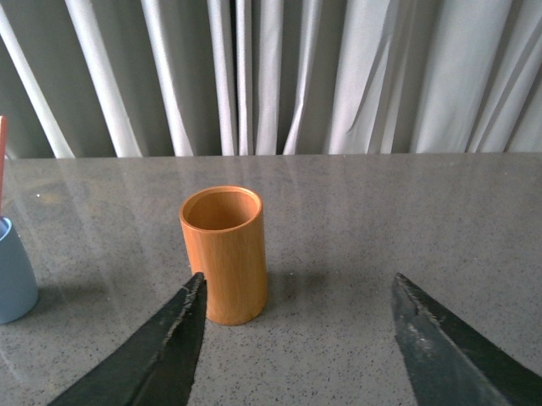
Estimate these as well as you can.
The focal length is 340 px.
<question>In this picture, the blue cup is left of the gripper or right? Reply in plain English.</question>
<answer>Compared with the jaws, the blue cup is off to the left.</answer>
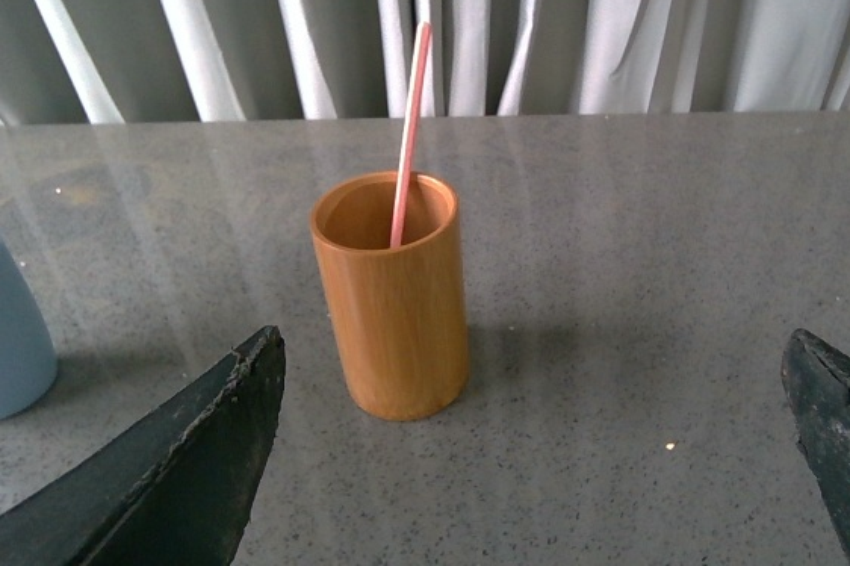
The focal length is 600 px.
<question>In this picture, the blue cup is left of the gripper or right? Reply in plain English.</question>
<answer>Compared with the jaws, the blue cup is off to the left.</answer>
